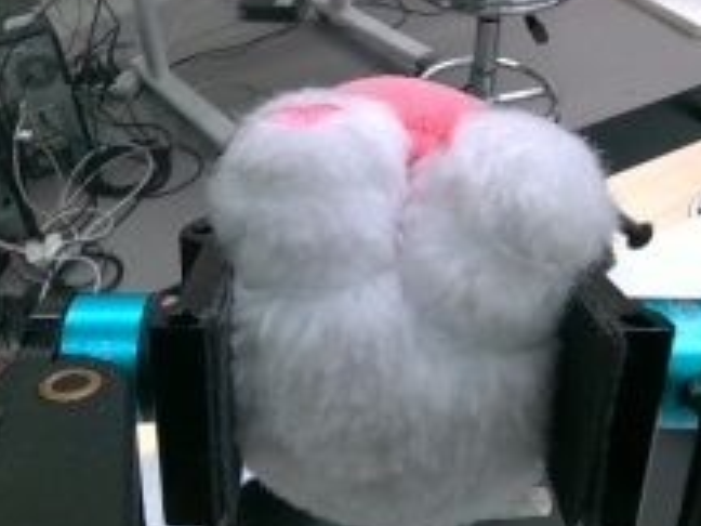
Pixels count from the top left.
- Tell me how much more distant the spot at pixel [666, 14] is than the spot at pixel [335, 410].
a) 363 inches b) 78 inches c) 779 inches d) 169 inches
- b
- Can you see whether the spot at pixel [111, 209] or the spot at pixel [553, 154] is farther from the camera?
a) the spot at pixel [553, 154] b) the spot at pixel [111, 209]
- b
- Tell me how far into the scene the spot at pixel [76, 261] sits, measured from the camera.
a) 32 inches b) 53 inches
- b
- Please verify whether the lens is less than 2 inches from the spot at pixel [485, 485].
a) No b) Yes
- a
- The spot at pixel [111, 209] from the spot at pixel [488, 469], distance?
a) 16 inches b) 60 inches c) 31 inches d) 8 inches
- b
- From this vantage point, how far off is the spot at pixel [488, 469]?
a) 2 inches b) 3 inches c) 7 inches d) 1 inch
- b
